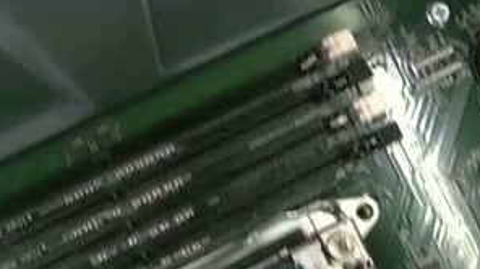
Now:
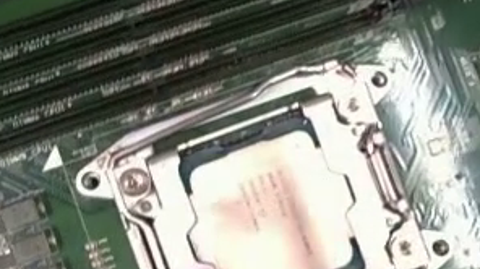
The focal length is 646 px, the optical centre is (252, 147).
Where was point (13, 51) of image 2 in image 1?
out of view
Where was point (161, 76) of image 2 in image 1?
[148, 238]
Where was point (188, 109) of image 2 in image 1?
[179, 267]
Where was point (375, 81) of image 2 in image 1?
[361, 214]
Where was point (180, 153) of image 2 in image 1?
out of view
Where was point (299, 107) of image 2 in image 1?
[288, 254]
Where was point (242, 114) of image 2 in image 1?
[233, 267]
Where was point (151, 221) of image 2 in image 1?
out of view
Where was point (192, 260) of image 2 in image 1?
out of view
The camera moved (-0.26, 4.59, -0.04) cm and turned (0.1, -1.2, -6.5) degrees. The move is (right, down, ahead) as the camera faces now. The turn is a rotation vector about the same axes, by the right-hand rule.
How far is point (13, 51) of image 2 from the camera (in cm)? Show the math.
Same point in image 1: out of view, so can't triangulate
Depth ≈ 19.3 cm
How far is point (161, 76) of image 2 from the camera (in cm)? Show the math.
Same point in image 1: (148, 238)
Lens distortion: small
With the camera's turn undone = (148, 238) rotated by (-0.1, 1.2, 6.5) degrees = (152, 227)
Disparity in y = 227 - 76 = 151 px
Pixels from centre = 227 - 147 = 80 px
Depth = (focal length * move down - pixels from centre * move ahead) / disparity = (646 * 4.59 - 80 * (-0.04)) / 151 = (2965.14 - (-3.2)) / 151 = 2968.34 / 151 = 19.7 cm
